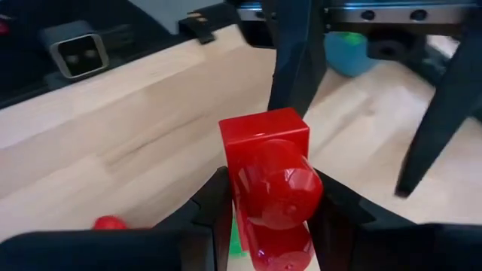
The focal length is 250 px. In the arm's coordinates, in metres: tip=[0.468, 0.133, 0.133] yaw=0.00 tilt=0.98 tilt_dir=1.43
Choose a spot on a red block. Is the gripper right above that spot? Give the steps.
Red block: pixel (267, 165)
Going straight down, the gripper lands at: (266, 178)
Offset right in the picture ≈ -0.012 m
Offset up in the picture ≈ -0.015 m (measured parallel to the ground, though from here the point appears above the landing spot)
Picture right, in the arm's axes = (cos(yaw), sin(yaw)) = (cos(0.00), sin(0.00)) = (1.000, 0.000)
Picture up, in the arm's axes = (-sin(yaw), cos(yaw)) = (0.000, 1.000)
Move = offset right * picture right + offset up * picture up = -0.012 * (1.000, 0.000) + (-0.015) * (0.000, 1.000) = (-0.012, -0.015) m
Goal = tip + move = (0.468, 0.133) + (-0.012, -0.015) = (0.456, 0.118) m
Length of the move = sqrt((-0.012)^2 + (-0.015)^2) = 0.019 m
Lined up (within 0.02 m)? 0.019 < 0.02, so yes
